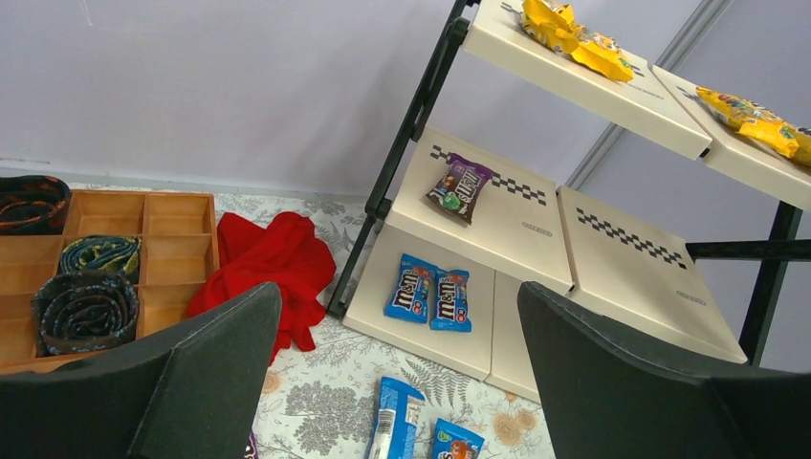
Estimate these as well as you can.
sideways offset the yellow candy bag at (756, 123) vs gripper
Answer: Right: 33.2 cm.
How far is it from the fingertips to the blue candy bag at (401, 397)?
Answer: About 42.7 cm.
Along the direction of approach, how far does the yellow candy bag at (756, 123) lie ahead of the tips?
Answer: About 24.7 cm.
